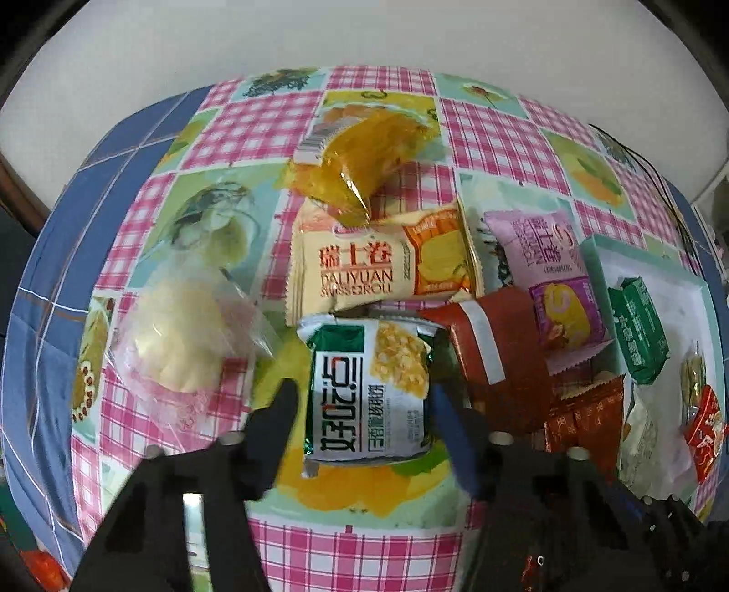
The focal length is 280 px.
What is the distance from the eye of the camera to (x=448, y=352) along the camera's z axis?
132 mm

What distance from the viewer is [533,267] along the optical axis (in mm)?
133

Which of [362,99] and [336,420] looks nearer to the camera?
[336,420]

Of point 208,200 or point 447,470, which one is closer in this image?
point 447,470

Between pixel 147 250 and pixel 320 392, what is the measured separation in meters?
0.182

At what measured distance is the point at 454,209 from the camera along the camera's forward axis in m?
0.140

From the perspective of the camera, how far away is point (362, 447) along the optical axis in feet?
0.344

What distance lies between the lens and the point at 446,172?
0.192 m

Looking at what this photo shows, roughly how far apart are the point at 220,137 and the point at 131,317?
20.9cm

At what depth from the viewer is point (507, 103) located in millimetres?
240

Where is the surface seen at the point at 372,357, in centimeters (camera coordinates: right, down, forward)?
(0.4, 1.9, 11.7)

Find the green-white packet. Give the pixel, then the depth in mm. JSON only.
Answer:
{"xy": [369, 392], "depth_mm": 113}

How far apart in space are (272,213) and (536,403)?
192mm

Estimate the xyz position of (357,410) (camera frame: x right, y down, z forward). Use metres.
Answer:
(-0.002, 0.040, 0.110)

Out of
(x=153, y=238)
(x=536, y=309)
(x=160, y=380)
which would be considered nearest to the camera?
(x=160, y=380)

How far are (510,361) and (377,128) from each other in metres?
0.148

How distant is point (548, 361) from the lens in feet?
0.413

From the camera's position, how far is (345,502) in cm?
11.8
